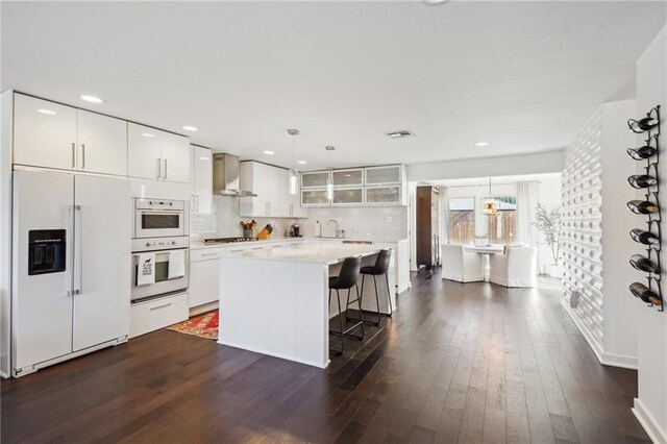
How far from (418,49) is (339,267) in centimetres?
276

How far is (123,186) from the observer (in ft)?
10.7

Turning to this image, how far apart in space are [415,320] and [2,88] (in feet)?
15.3

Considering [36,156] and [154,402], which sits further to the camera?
[36,156]

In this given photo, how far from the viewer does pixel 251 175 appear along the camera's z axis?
569cm

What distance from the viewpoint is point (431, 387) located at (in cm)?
243

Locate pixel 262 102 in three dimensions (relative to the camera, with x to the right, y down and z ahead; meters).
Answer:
(-0.66, -1.11, 2.91)

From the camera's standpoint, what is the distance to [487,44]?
1938 millimetres

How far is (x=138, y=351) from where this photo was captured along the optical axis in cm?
311

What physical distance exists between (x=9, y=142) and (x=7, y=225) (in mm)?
694

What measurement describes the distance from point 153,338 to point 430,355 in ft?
9.71

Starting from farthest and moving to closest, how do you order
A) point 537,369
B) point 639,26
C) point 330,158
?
point 330,158
point 537,369
point 639,26

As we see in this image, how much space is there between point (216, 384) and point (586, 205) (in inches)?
158

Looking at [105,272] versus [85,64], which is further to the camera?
[105,272]

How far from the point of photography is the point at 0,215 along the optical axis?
106 inches

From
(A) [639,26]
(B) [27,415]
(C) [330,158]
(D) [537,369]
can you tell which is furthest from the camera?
(C) [330,158]

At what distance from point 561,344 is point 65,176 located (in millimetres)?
5101

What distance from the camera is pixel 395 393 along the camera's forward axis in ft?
7.68

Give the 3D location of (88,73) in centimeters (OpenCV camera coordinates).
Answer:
(-183, -111, 234)

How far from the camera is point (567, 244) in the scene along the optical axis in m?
4.19

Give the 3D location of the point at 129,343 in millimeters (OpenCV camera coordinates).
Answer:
(-2163, 1289, 3328)

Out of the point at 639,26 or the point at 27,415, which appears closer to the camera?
the point at 639,26

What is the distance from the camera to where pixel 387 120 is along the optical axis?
11.2 ft
